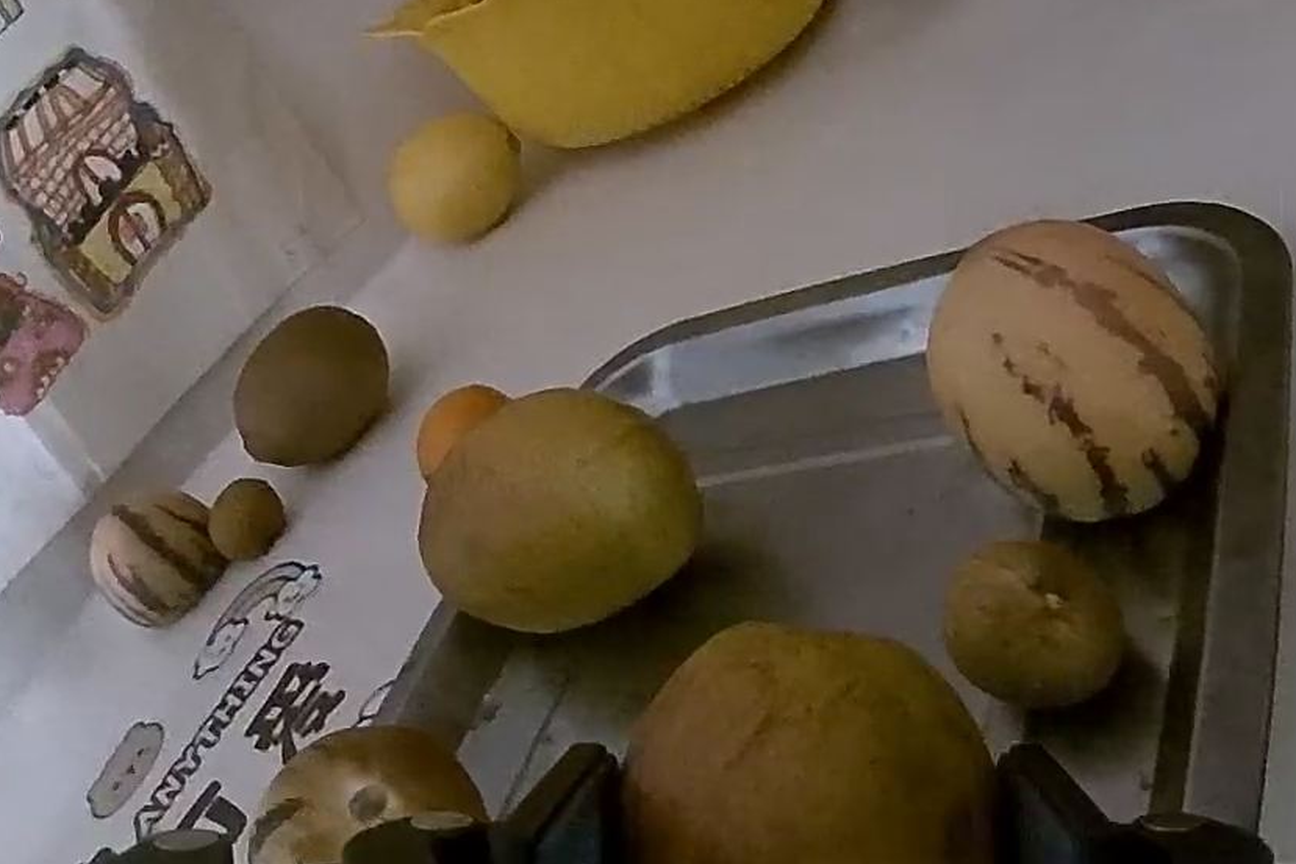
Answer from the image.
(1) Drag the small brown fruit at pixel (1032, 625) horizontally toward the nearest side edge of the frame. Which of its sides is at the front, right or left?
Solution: right
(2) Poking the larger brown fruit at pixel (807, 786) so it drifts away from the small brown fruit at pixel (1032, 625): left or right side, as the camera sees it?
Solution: right
